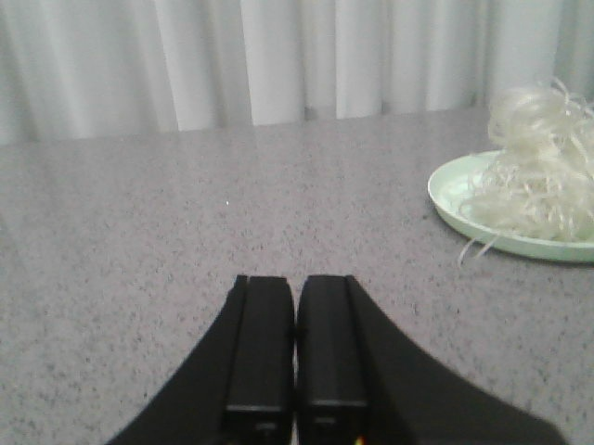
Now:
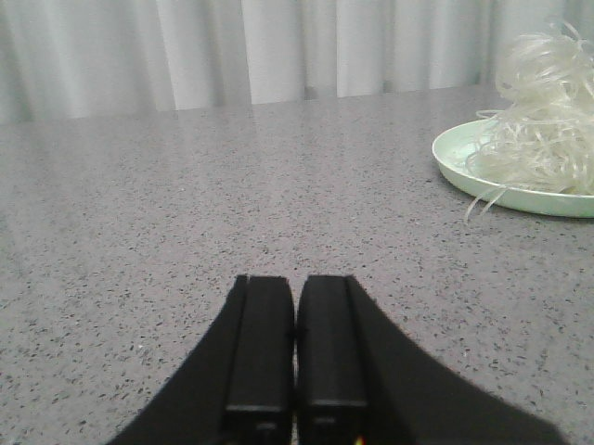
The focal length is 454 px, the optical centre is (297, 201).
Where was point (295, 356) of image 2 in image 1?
on the gripper
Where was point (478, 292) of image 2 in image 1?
[470, 339]
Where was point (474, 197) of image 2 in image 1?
[468, 240]
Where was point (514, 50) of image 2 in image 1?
[506, 100]
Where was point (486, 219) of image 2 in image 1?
[479, 262]
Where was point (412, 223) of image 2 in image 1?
[408, 265]
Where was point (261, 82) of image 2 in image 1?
[261, 105]
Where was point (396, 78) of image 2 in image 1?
[393, 100]
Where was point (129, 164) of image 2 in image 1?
[135, 192]
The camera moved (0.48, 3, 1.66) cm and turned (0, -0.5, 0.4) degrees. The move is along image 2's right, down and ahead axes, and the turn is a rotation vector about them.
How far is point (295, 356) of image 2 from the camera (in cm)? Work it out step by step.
In image 1: it moves with the camera, so can't triangulate
Depth by eye ≈ 9.5 cm
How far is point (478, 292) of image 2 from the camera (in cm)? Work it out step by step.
In image 1: (470, 339)
Lens distortion: small
Without the rotation = (470, 339) rotated by (0, 0.5, -0.4) degrees = (476, 338)
Parallax in y = 338 - 292 = 46 px
Pixels from centre = 338 - 201 = 137 px
Depth = (focal length × move down - pixels from centre × move ahead) / parallax = (454 × 3 - 137 × 1.66) / 46 = (1362 - 227.42) / 46 = 1134.58 / 46 = 24.7 cm
